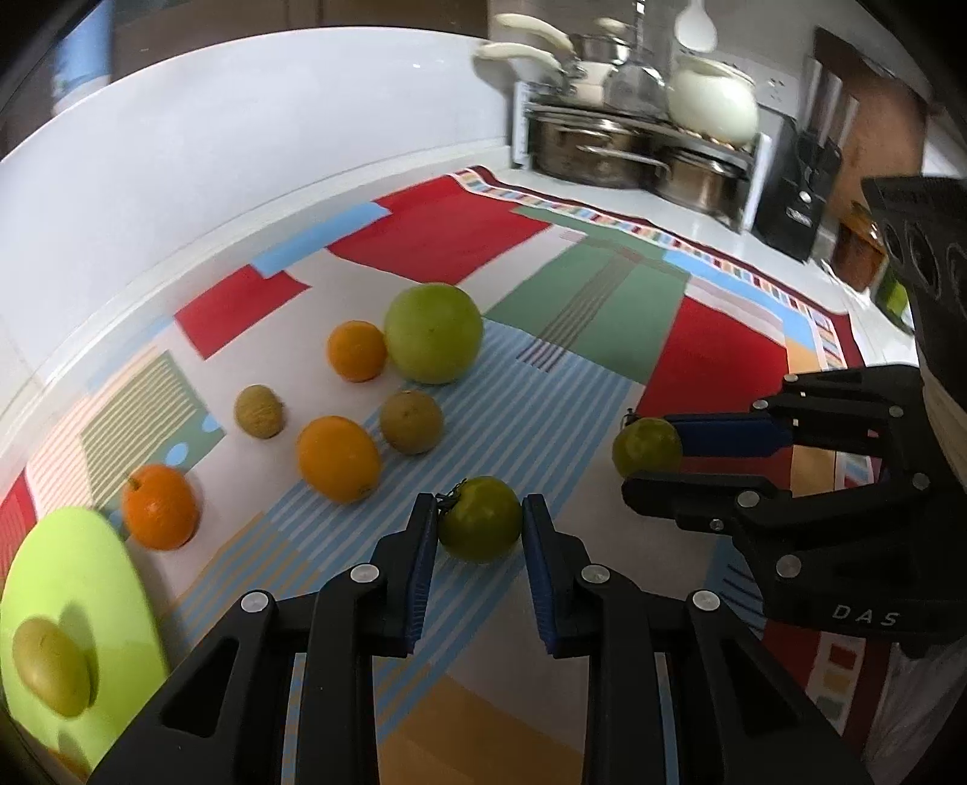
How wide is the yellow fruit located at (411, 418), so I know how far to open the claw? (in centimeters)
2.7 centimetres
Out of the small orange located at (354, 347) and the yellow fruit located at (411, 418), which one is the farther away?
the small orange
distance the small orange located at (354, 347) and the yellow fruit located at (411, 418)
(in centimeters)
5.8 centimetres
